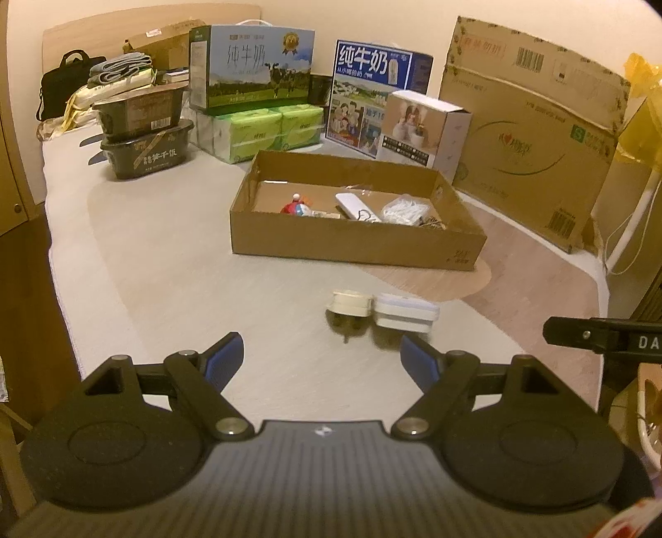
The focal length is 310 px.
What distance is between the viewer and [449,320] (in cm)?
33.4

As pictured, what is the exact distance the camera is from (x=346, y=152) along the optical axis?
0.709 m

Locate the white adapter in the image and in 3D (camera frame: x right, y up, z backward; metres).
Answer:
(406, 311), at (0.075, -0.045, -0.270)

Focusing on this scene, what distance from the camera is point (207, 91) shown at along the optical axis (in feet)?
1.693

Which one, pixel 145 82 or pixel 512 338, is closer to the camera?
pixel 512 338

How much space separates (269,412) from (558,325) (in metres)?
0.227

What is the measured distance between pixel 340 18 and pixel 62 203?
145.3cm

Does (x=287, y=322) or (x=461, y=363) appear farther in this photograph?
(x=287, y=322)

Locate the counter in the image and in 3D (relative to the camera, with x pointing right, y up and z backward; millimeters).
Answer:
(174, 265), at (-183, -3, -349)

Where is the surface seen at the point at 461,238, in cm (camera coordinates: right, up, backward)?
(17.7, 3.1, -37.0)

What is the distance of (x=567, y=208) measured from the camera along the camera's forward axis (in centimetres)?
46.4

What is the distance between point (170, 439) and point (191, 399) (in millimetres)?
18

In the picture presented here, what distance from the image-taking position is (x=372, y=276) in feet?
1.240

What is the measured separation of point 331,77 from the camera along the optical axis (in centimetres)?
68.8

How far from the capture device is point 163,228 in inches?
15.84

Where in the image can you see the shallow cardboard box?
[356,242]

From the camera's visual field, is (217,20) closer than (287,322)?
No

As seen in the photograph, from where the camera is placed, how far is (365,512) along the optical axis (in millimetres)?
37

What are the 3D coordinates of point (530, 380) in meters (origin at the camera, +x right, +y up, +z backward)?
(0.066, -0.037, -0.077)

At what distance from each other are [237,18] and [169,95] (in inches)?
56.87
